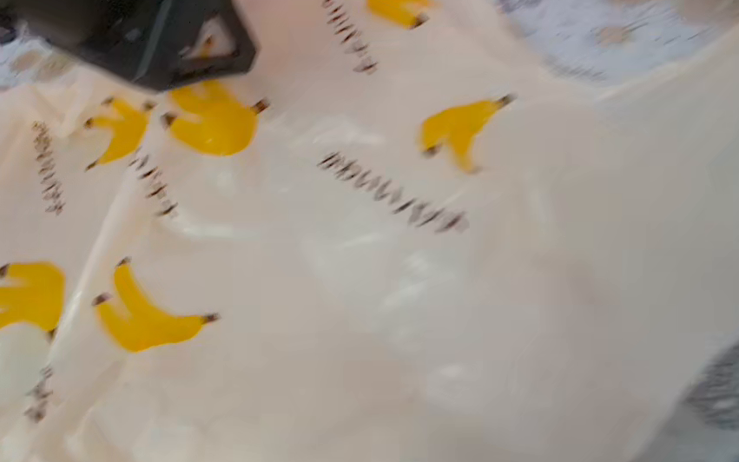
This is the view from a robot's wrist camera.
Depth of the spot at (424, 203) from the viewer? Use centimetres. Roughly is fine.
~26 centimetres
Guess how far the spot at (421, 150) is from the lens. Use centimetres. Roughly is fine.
~27 centimetres
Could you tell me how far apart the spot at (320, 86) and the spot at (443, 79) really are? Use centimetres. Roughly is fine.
~6 centimetres
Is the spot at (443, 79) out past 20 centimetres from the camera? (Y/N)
Y
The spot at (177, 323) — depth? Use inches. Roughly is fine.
~10 inches
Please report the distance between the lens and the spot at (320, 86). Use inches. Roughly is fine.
~12 inches
